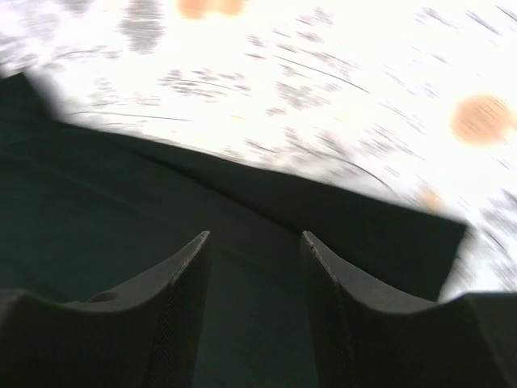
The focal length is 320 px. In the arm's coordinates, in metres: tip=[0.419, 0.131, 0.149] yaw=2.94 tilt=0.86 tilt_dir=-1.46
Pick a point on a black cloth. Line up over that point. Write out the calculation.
Black cloth: pixel (98, 205)
Spot straight below the gripper: (309, 209)
Error right in the image ≈ -0.240 m
Error up in the image ≈ -0.004 m
Image right, in the arm's axes = (cos(yaw), sin(yaw)) = (cos(2.94), sin(2.94)) = (-0.980, 0.200)
Image up, in the arm's axes = (-sin(yaw), cos(yaw)) = (-0.200, -0.980)
Move = error right × image right + error up × image up = -0.240 × (-0.980, 0.200) + (-0.004) × (-0.200, -0.980) = (0.236, -0.044) m
Target = tip + move = (0.419, 0.131) + (0.236, -0.044) = (0.655, 0.087) m
Distance to move = √(0.236² + (-0.044)²) = 0.240 m
Lined up to begin with (within 0.02 m)? 0.240 ≥ 0.02, so no
